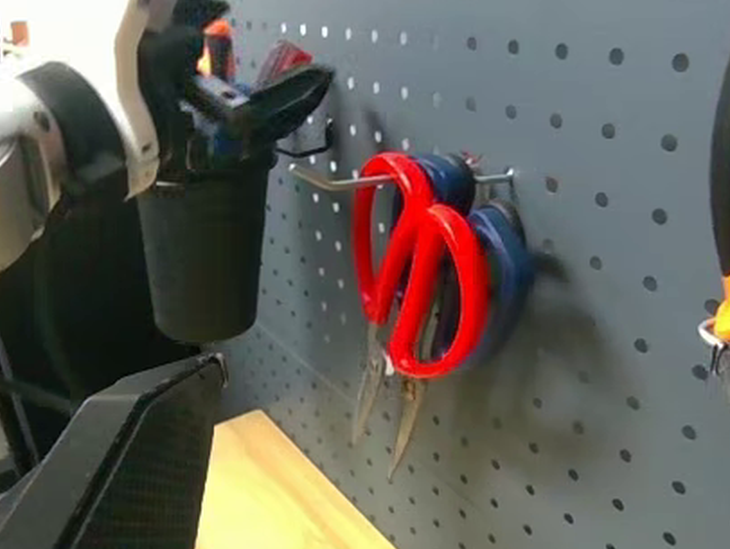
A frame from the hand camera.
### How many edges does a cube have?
twelve edges

### What's the range from the camera to the black cup at (205, 269)? Report lengths in inches. Answer in a sentence.
The distance between the camera and the black cup at (205, 269) comes out to 16 inches.

### Is the surface at (448, 398) nearer the camera than the surface at (628, 308), or is it the reverse? Answer in a sentence.
Of the surface at (628, 308) and the surface at (448, 398), the one nearer the lens is the surface at (628, 308).

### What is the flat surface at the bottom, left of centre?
a light wooden board

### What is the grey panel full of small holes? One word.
Pegboard

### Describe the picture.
Scissors with red and blue handles hang from a hook on a grey pegboard, beside a dark cup of tools and parts of a robot.

